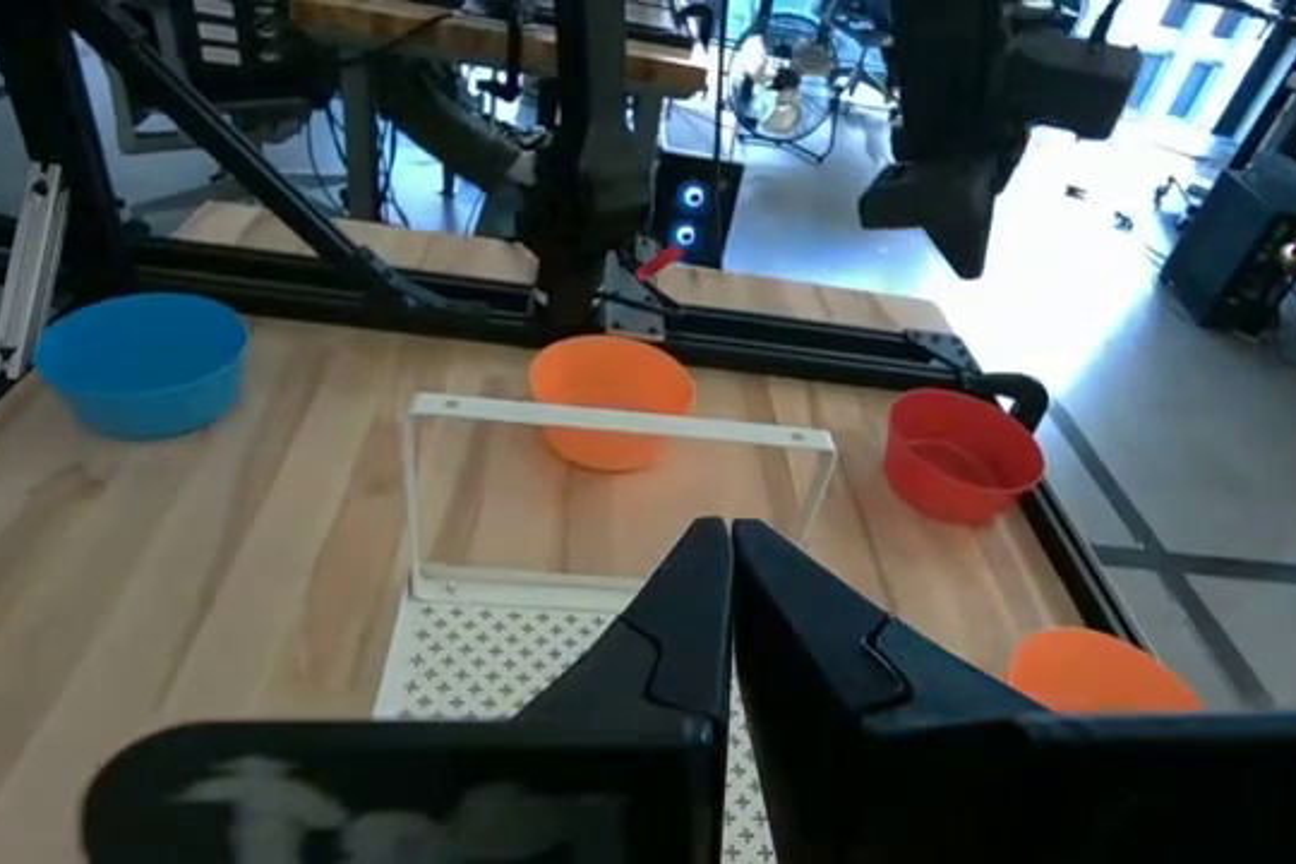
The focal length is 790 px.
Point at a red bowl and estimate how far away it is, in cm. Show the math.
Location: (961, 452)
Opposite edges: (888, 441), (1039, 478)
Size in the image = sqrt((1039 - 888)^2 + (478 - 441)^2) = 155 px
True size ≈ 11.8 cm
Distance from the camera = focal length * true size / size in the image = 790 * 11.8 / 155 = 60.1 cm
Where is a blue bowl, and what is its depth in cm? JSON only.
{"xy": [140, 358], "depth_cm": 53.7}
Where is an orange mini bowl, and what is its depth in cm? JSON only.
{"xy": [594, 370], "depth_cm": 59.3}
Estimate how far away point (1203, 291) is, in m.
3.163
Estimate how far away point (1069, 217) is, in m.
3.905
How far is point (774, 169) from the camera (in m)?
3.692
